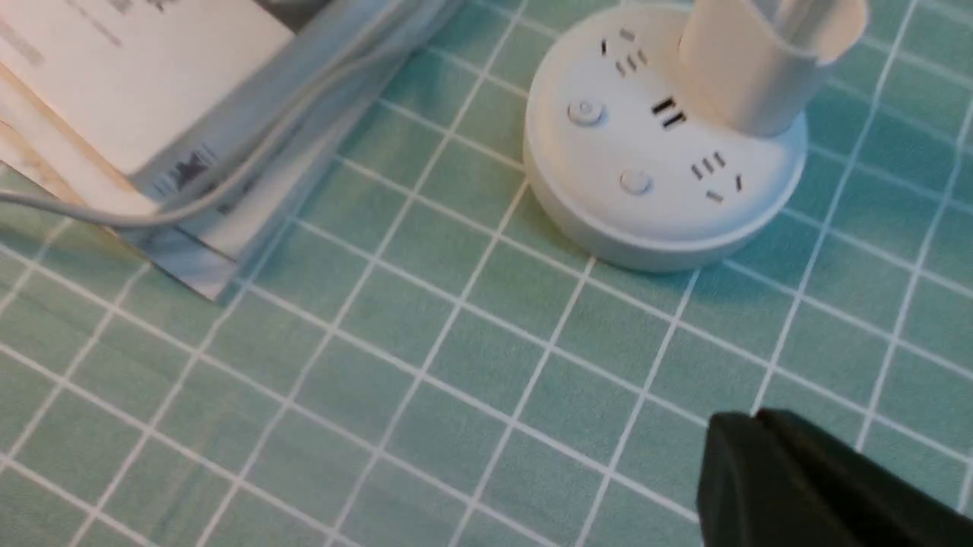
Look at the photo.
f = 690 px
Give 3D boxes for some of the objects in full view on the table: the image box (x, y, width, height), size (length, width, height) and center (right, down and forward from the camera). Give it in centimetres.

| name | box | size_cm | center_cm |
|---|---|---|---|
| white round device | [524, 5, 283, 267] | [12.9, 11.4, 3.5] | [7.7, -6.0, 33.6] |

